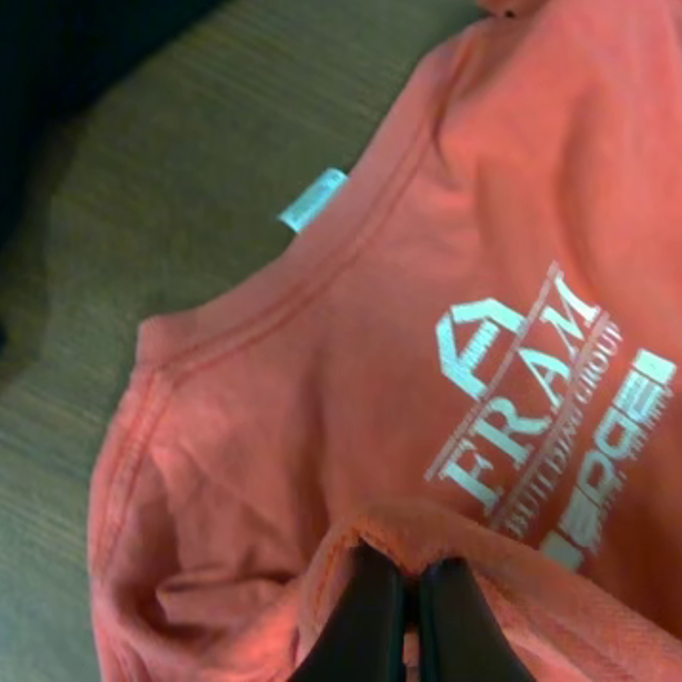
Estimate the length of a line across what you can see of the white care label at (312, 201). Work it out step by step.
Actual size ≈ 3.2 cm
Opposite edges: (288, 225), (342, 173)
Size in the image = sqrt((342 - 288)^2 + (225 - 173)^2) = 75 px
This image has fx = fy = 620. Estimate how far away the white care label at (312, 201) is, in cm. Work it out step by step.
Depth = focal length * actual size / size in the image = 620 * 3.2 / 75 = 26.5 cm
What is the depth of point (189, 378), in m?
0.22
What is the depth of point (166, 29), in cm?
27.0
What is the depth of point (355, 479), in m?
0.22
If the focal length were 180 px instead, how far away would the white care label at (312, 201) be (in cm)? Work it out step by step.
Depth = focal length * actual size / size in the image = 180 * 3.2 / 75 = 7.7 cm
